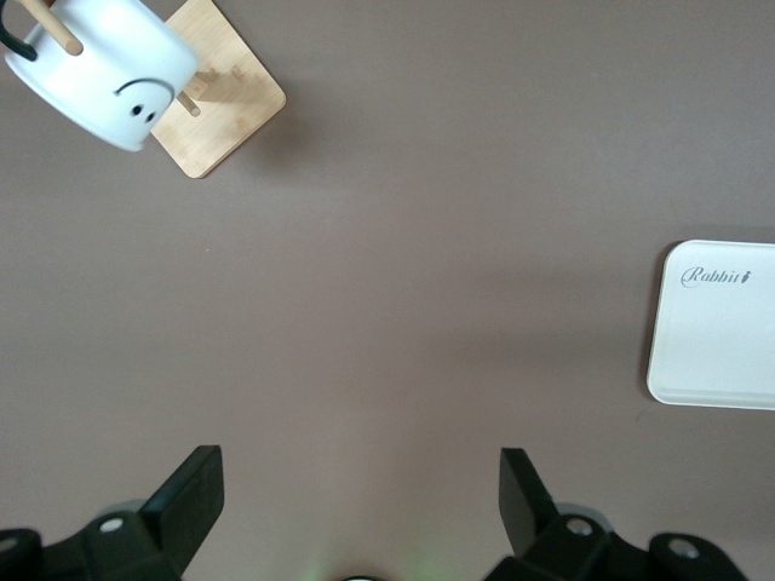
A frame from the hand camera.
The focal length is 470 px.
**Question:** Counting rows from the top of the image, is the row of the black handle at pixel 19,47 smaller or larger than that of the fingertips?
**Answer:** Smaller.

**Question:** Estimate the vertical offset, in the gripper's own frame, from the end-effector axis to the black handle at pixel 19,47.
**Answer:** 0.204 meters up.

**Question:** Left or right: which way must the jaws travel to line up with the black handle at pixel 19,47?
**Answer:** Left.

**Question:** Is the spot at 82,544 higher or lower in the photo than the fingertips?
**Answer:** Lower.

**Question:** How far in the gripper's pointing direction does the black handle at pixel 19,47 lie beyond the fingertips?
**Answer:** Around 0.143 meters.

